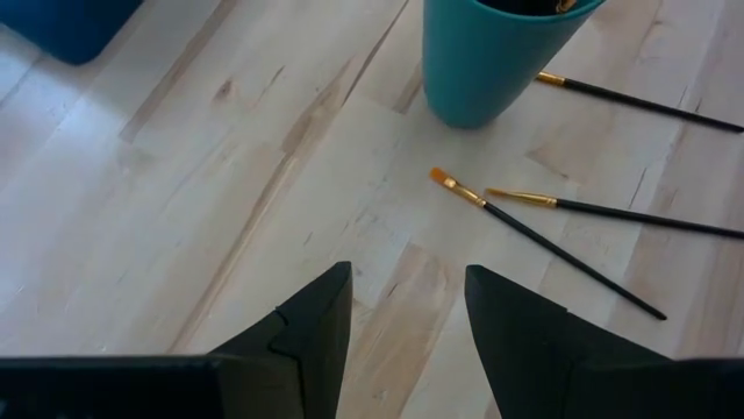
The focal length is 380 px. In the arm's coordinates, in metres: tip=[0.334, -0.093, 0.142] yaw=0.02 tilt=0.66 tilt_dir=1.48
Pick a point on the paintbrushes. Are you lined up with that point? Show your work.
Paintbrushes: at (546, 238)
Where the gripper would land if it went straight down: (375, 307)
Offset right in the picture: about 0.113 m
Offset up in the picture: about 0.044 m
Picture right, in the arm's axes = (cos(yaw), sin(yaw)) = (cos(0.02), sin(0.02)) = (1.000, 0.020)
Picture up, in the arm's axes = (-sin(yaw), cos(yaw)) = (-0.020, 1.000)
Move = offset right * picture right + offset up * picture up = 0.113 * (1.000, 0.020) + 0.044 * (-0.020, 1.000) = (0.112, 0.046) m
New position = tip + move = (0.334, -0.093) + (0.112, 0.046) = (0.446, -0.047) m
Distance to move = sqrt(0.112^2 + 0.046^2) = 0.121 m
Lined up (within 0.02 m)? 0.121 >= 0.02, so no
